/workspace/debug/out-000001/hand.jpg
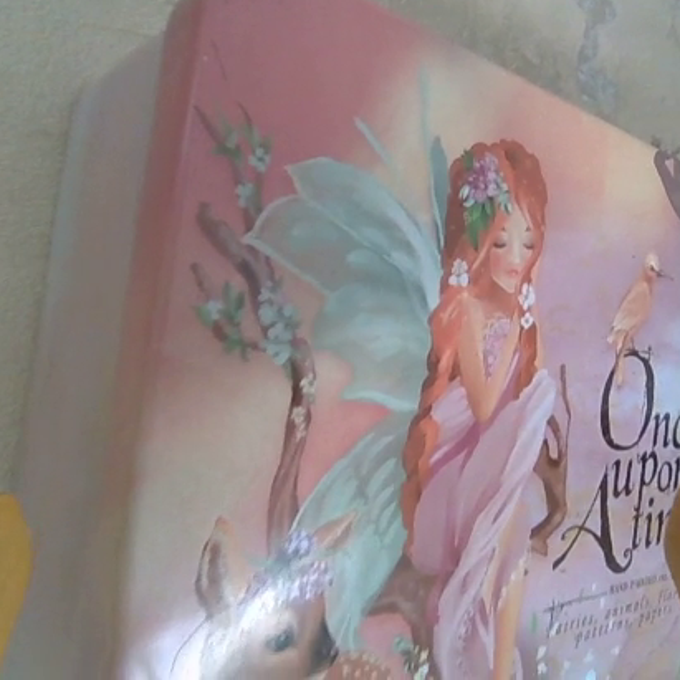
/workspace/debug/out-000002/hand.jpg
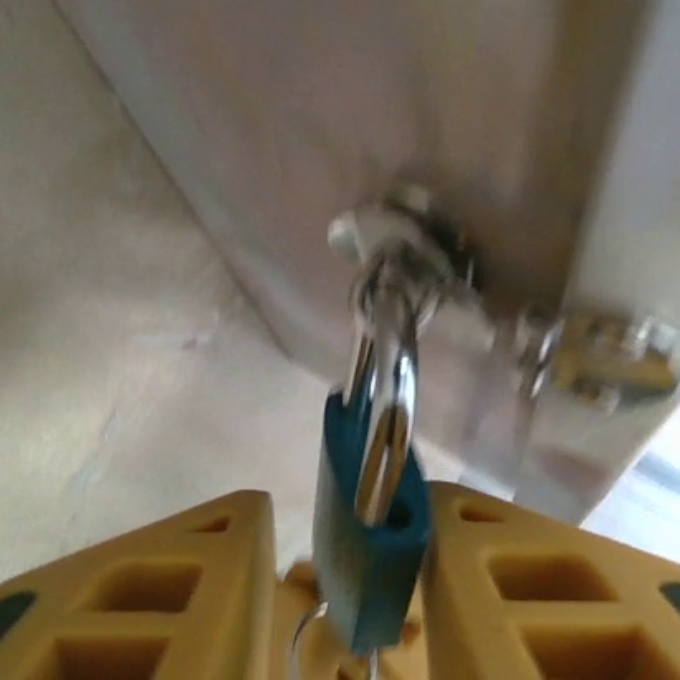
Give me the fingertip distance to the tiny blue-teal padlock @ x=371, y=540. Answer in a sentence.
The straight-line distance between the gripper tips and the tiny blue-teal padlock @ x=371, y=540 is 2.0 cm.
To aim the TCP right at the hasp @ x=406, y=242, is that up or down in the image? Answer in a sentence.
For pointing at the hasp @ x=406, y=242, the required shift in the wrist image is up.
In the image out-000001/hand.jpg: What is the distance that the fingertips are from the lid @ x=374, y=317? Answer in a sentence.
The lid @ x=374, y=317 lies roughly 3.9 cm from the fingertips.
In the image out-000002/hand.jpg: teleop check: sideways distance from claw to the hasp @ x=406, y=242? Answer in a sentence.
The horizontal offset in the image from the tool tip to the hasp @ x=406, y=242 is 0.7 cm right.
